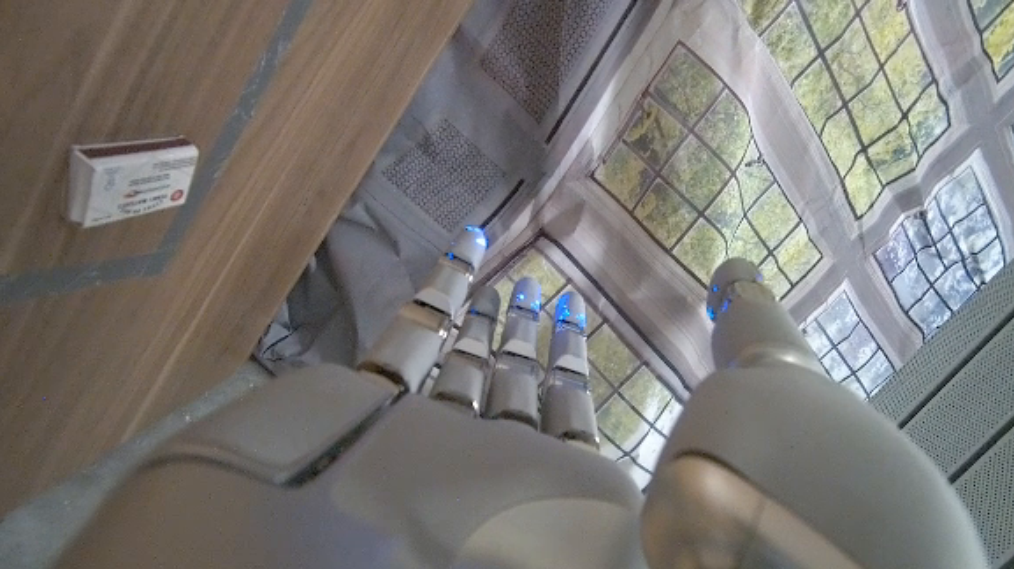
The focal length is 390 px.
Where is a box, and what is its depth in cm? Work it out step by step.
Location: (129, 176)
Opposite edges: (129, 143), (135, 215)
Size in pixels = √((135 - 129)² + (215 - 143)²) = 72 px
True size ≈ 3.6 cm
Depth = focal length × true size / size in pixels = 390 × 3.6 / 72 = 19.5 cm
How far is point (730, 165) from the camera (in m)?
0.459
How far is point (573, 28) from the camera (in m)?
0.450
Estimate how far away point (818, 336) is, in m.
0.602
